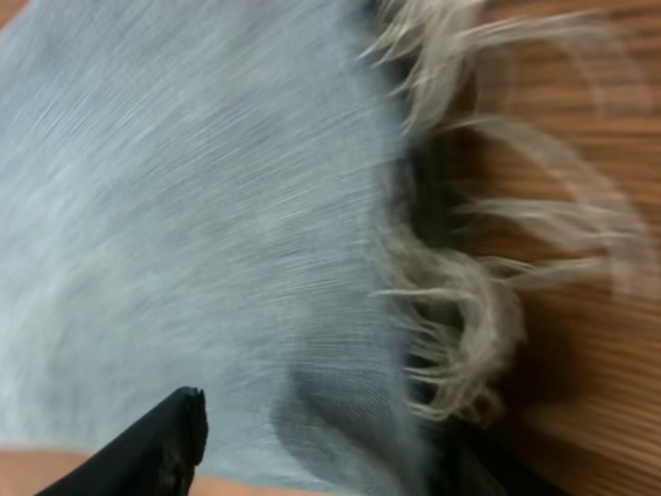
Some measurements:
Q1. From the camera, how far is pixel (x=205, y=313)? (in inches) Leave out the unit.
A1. 4.9

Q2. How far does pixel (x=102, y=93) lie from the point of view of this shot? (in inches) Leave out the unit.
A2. 5.4

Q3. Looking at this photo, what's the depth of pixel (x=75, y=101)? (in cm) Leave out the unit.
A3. 14.6

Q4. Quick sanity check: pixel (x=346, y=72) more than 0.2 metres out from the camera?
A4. no

